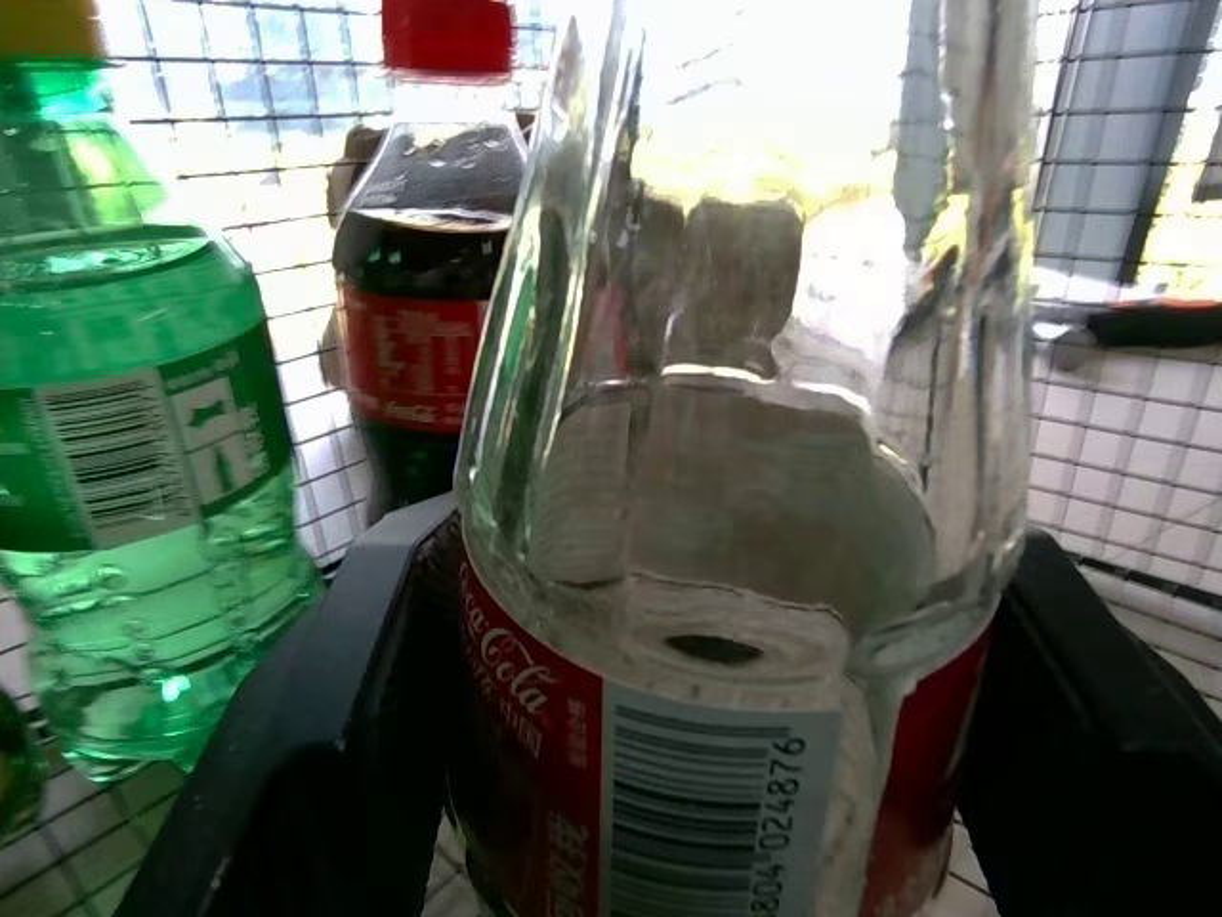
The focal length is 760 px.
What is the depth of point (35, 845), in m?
0.162
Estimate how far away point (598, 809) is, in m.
0.061
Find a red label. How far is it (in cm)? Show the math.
Position in the image: (413, 348)
Edges: (394, 424), (411, 298)
Size in the image = √((411 - 394)² + (424 - 298)²) = 127 px
Actual size ≈ 3.0 cm
Depth = focal length × actual size / size in the image = 760 × 3.0 / 127 = 18.0 cm
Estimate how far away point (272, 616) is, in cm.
16.8
